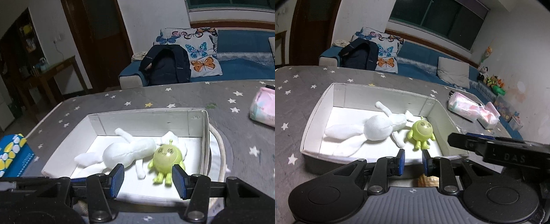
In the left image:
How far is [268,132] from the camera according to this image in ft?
0.85

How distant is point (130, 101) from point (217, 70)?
1.09 meters

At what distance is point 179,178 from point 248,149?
0.23 meters

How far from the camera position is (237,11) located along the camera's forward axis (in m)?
1.59

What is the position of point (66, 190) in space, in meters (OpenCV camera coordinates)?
(-0.037, 0.039, 0.070)

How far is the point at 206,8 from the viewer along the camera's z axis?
1.77 metres

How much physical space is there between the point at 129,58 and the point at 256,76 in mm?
1647

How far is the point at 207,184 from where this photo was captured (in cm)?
7.9

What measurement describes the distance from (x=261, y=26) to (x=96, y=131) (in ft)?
7.28

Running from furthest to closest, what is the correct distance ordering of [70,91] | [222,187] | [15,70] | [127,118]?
[15,70] > [70,91] > [127,118] > [222,187]

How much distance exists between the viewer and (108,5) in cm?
190.4

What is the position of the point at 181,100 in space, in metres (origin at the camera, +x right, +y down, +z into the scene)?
(0.127, -0.035, 0.459)

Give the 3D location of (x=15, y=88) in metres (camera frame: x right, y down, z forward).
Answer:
(-3.192, -0.702, 3.356)

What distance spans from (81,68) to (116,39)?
712 millimetres

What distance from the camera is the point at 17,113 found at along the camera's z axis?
3436 millimetres

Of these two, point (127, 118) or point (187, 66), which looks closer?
point (127, 118)

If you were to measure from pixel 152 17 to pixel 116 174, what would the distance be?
1984 millimetres

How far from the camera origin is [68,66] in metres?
2.44

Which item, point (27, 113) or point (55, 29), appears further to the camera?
point (27, 113)

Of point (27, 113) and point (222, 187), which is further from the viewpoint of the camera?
point (27, 113)

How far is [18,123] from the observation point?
3103 millimetres

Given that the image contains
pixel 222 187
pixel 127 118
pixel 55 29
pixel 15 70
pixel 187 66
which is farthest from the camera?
pixel 15 70

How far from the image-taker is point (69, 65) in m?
2.26
